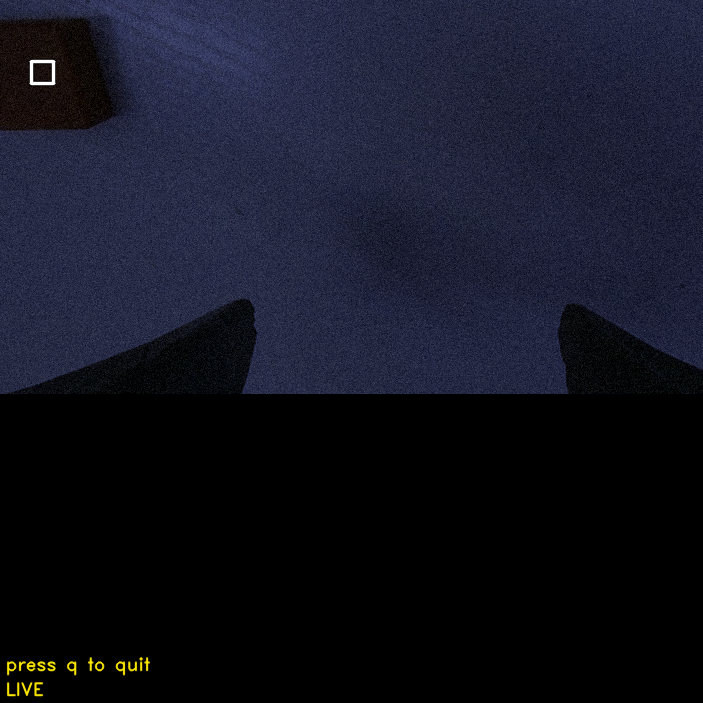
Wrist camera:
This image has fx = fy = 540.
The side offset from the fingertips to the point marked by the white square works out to 10.5 centimetres to the left.
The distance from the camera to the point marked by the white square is 15.2 centimetres.
